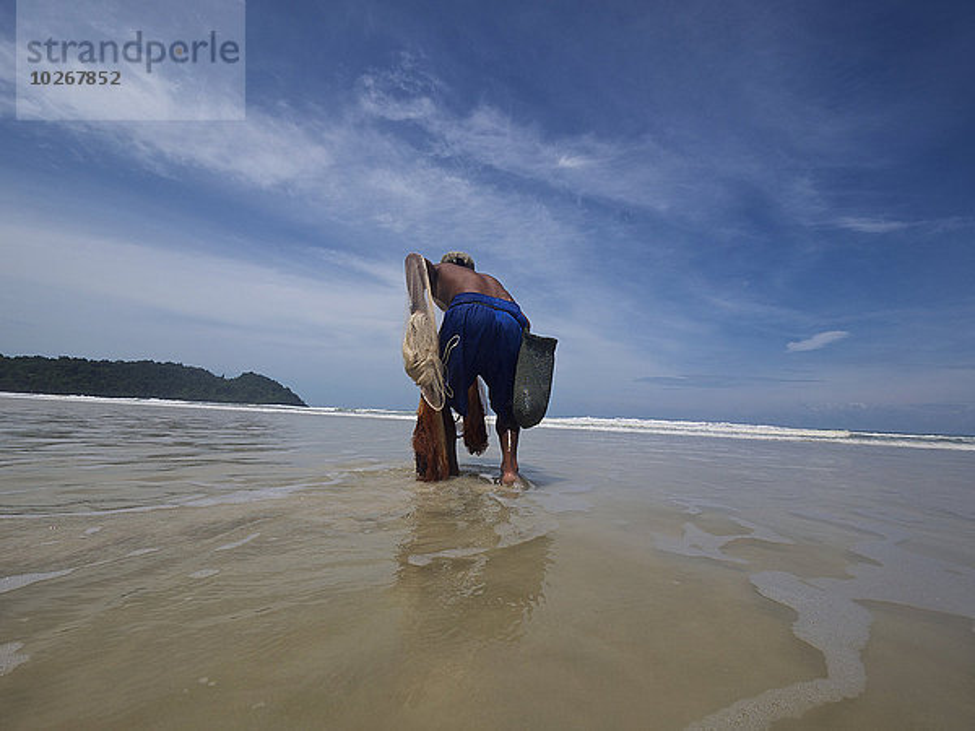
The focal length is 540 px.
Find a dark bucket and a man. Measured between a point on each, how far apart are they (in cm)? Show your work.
Dark bucket: at (533, 379), depth ≈ 262.9 cm
Man: at (478, 348), depth ≈ 261.1 cm
Offset across the image ≈ 30.7 cm
Depth offset = 262.9 − 261.1 = 1.8 cm
Total distance = √(offset across the image² + depth offset²) = √(30.7² + 1.8²) = 30.8 cm
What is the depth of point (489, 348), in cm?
262.0
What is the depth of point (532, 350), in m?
2.629
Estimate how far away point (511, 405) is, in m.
2.640
